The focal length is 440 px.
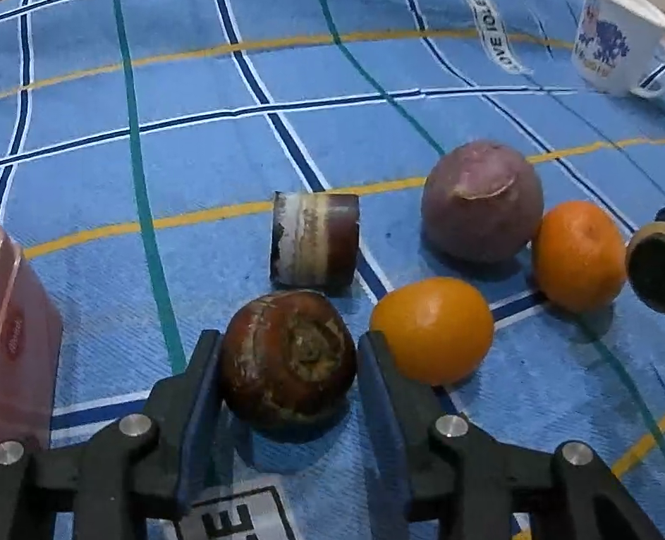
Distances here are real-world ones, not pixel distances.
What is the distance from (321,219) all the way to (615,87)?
0.368 meters

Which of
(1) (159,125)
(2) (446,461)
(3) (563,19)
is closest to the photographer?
(2) (446,461)

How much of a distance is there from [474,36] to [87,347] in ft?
1.209

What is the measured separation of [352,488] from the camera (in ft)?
0.382

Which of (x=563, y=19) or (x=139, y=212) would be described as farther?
(x=563, y=19)

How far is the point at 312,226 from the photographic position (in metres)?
0.141

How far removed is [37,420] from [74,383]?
2.1 cm

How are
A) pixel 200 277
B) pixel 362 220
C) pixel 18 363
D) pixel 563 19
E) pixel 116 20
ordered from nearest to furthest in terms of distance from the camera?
pixel 18 363, pixel 200 277, pixel 362 220, pixel 116 20, pixel 563 19

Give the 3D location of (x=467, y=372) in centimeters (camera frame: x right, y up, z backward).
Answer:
(4.3, -3.3, -13.1)

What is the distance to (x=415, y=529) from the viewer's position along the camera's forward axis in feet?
0.358

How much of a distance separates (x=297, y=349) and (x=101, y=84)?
0.236 metres

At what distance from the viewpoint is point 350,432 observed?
12.8cm

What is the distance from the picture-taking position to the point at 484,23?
326 millimetres

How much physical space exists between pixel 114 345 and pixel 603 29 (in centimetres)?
43.5

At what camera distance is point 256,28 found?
27.6 cm

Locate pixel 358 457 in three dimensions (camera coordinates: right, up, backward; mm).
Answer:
(9, -57, -123)

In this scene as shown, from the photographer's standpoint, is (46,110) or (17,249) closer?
(17,249)

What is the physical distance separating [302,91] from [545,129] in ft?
0.538

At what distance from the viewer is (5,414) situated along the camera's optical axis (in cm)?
8.7

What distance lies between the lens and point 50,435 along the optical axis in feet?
0.364

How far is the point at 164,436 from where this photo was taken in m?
0.077

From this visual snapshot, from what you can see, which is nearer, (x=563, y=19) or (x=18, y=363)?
(x=18, y=363)

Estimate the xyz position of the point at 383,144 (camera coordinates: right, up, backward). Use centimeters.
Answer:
(2.8, 6.6, -22.3)
